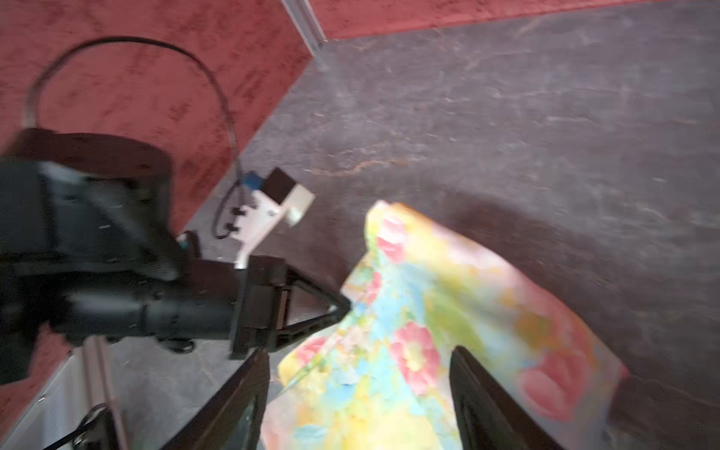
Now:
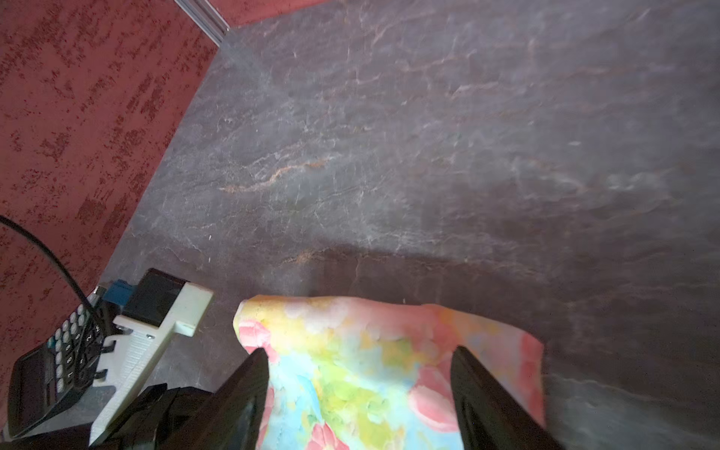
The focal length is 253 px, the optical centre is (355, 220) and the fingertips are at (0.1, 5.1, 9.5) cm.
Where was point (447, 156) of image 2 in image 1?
[530, 173]
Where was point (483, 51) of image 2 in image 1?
[575, 90]
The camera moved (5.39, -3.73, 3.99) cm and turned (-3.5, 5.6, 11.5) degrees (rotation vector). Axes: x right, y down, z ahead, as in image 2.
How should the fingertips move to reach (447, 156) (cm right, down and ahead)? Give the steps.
In image 1: (530, 173)
Lens distortion: small
With the camera's turn undone = (530, 173) rotated by (3.5, -5.6, -11.5) degrees = (485, 130)
Disparity in x = 485 - 447 = 38 px
Pixels from centre = 485 - 355 = 130 px
Depth = (focal length * move right - pixels from centre * move ahead) / disparity = (253 * 5.39 - 130 * 3.99) / 38 = (1363.67 - 518.7) / 38 = 844.97 / 38 = 22.2 cm
Right of the camera: about 8.1 cm
Down from the camera: about -5.3 cm
From the fingertips = (right, down, depth) - fingertips = (8.1, -5.3, 22.2) - (0.1, 5.1, 9.5) = (8.0, -10.4, 12.7) cm
Between the fingers? no
